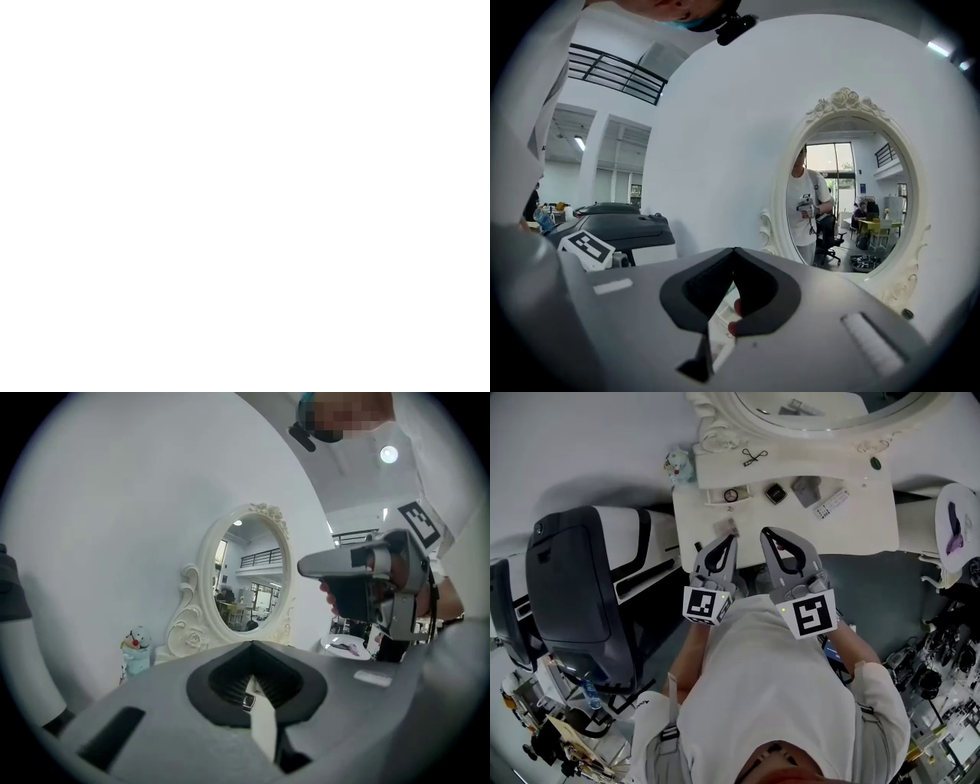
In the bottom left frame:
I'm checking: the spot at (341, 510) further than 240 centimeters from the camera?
Yep
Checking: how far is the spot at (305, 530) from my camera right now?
84.3 centimeters
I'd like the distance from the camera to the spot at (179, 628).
32.9 centimeters
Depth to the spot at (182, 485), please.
31.6 centimeters
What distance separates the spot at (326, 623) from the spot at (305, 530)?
116.0 centimeters
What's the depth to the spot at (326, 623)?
127.7 centimeters
